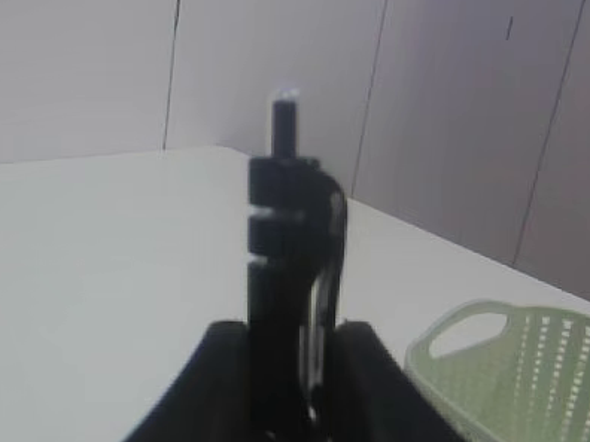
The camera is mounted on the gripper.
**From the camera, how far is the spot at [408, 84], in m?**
1.256 m.

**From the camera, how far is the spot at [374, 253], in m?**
0.721 m.

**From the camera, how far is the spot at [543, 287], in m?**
0.699 m.

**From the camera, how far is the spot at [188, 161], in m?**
0.931 m.

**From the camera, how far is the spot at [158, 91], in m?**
0.930 m.

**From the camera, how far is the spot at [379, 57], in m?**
1.182 m.

